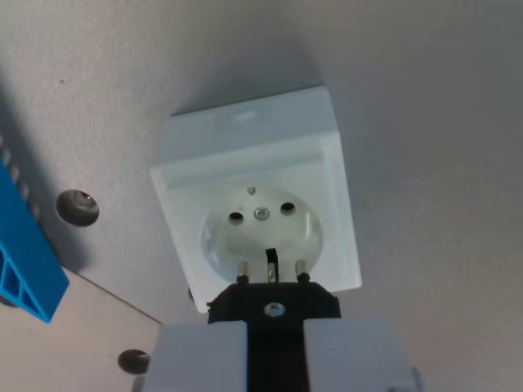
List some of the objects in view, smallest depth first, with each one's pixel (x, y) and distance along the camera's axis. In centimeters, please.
1. white power socket: [233, 184]; 15.6 cm
2. blue plastic part: [32, 278]; 19.9 cm

